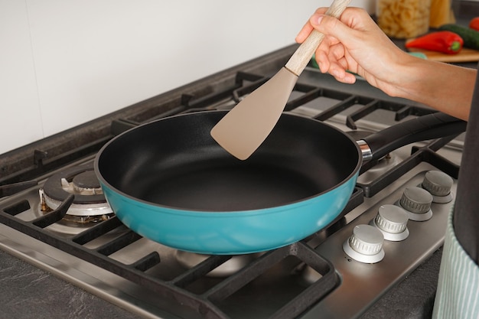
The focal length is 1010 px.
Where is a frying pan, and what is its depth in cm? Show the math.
Position in the image: (238, 190)
Edge pixels: (106, 196), (464, 129)
Size in pixels = sqrt((464 - 106)^2 + (196 - 129)^2) = 364 px
Physical size: about 41.9 cm
Depth = focal length * physical size / size in pixels = 1010 * 41.9 / 364 = 116.3 cm
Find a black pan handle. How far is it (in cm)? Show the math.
Position in the image: (412, 133)
Edge pixels: (361, 148), (466, 122)
Size in pixels = sqrt((466 - 361)^2 + (148 - 122)^2) = 108 px
Physical size: about 12.8 cm
Depth = focal length * physical size / size in pixels = 1010 * 12.8 / 108 = 119.7 cm
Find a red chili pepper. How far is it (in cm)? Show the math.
Position in the image: (438, 42)
Edge pixels: (406, 42), (463, 42)
Size in pixels = 463 - 406 = 57 px
Physical size: about 9.5 cm
Depth = focal length * physical size / size in pixels = 1010 * 9.5 / 57 = 168.3 cm
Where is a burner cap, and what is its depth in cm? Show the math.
Position in the image: (76, 180)
Edge pixels: (44, 183), (99, 186)
Size in pixels = sqrt((99 - 44)^2 + (186 - 183)^2) = 55 px
Physical size: about 6.4 cm
Depth = focal length * physical size / size in pixels = 1010 * 6.4 / 55 = 117.5 cm
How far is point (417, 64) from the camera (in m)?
1.14
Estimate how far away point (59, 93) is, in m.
1.31
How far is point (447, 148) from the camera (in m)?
1.34
